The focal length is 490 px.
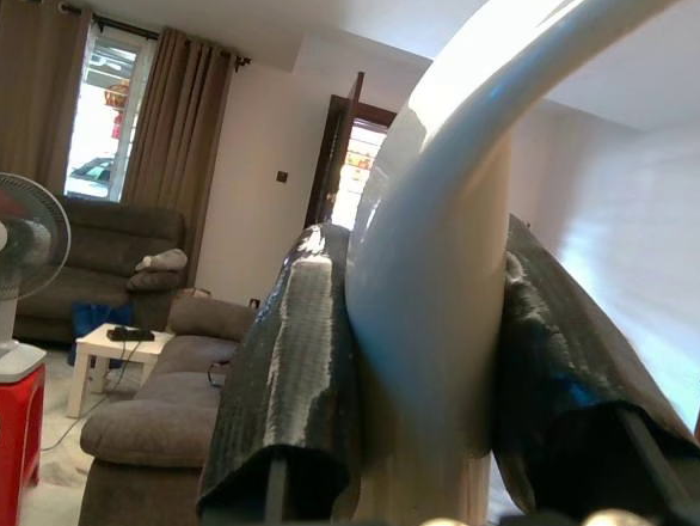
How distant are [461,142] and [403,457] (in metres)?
0.05

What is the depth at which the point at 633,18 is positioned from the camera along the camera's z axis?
0.08 meters

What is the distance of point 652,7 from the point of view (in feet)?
0.27

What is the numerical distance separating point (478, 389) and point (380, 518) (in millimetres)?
27

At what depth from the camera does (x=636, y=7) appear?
0.08 meters

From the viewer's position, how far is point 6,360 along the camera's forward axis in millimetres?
1245

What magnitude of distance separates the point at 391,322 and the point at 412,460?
2.2 centimetres

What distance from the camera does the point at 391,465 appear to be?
7.0 cm

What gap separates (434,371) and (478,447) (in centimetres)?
1.7

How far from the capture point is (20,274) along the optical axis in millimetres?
1209

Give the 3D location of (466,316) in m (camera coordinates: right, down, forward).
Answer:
(0.015, 0.007, 0.061)

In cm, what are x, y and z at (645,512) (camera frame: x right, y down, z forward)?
(4.6, 3.9, 7.5)

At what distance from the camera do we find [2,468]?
3.867 ft

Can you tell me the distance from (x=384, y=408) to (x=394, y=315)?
14 millimetres

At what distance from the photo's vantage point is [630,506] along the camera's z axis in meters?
0.08

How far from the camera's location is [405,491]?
0.07m

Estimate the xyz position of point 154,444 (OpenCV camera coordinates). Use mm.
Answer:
(-367, 340, 919)

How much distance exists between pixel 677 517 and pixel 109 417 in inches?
40.95
